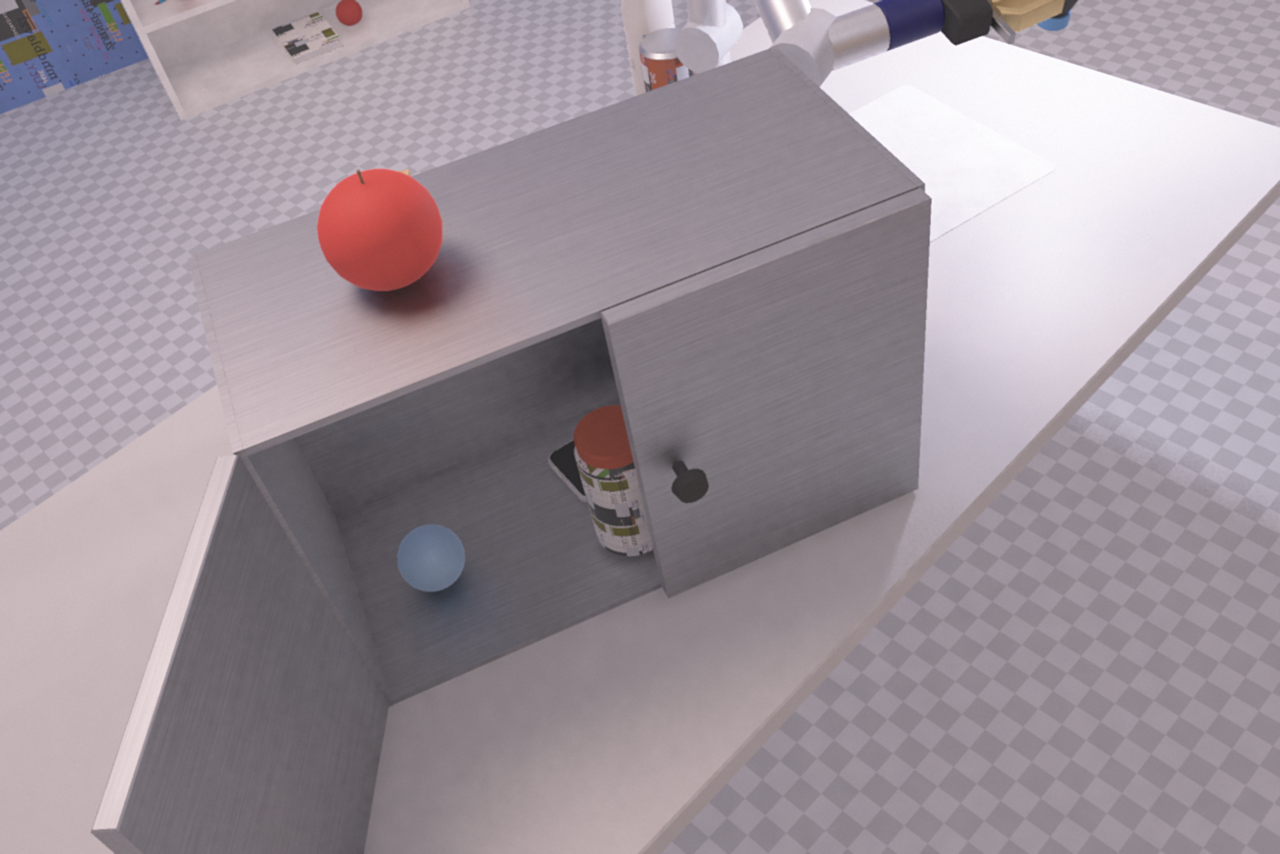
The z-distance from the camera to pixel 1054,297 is 114.8cm.
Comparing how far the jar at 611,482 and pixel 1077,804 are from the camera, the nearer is the jar at 611,482.
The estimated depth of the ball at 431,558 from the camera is 96.6cm.
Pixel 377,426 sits 103.5cm from the camera.
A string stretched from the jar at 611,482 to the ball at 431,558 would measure 16.9cm.
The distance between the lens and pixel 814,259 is 78.0cm.
